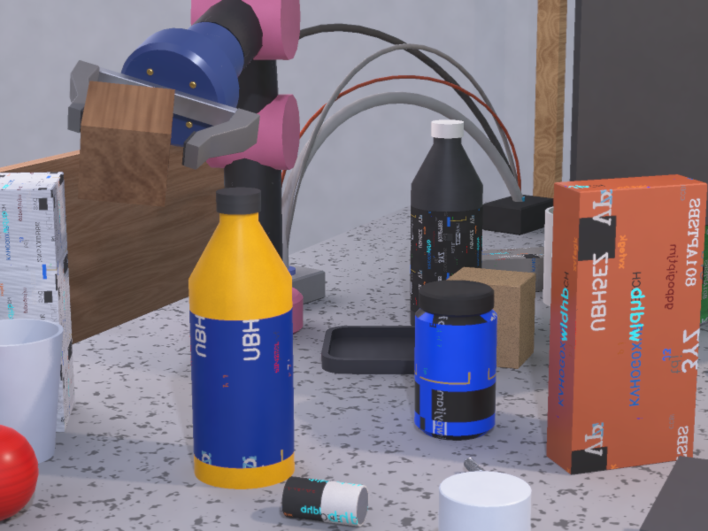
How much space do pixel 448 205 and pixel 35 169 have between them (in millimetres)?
589

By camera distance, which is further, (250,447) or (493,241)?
(493,241)

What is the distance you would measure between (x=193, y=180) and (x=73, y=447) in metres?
0.97

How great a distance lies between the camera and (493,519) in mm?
796

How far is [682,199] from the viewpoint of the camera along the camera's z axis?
98.1 cm

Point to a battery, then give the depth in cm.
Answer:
(325, 501), 91.1 cm

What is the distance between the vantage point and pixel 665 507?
0.82 m

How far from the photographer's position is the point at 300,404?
115.2 cm

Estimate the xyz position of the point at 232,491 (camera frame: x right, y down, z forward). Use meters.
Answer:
(-0.082, 0.152, 0.975)

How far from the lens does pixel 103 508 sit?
94.8cm

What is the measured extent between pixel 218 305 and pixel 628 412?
294mm

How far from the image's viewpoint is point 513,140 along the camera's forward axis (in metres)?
5.11

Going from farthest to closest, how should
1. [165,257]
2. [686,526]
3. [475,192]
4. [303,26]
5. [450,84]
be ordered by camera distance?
1. [303,26]
2. [165,257]
3. [450,84]
4. [475,192]
5. [686,526]

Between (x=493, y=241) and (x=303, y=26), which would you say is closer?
(x=493, y=241)

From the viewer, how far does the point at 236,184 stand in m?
1.31

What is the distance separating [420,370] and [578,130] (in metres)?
0.21

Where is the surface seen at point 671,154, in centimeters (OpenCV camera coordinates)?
(23.2, -8.1, 105.8)

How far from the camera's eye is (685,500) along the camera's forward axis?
2.715 feet

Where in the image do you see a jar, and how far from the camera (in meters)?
(455, 359), 1.049 meters
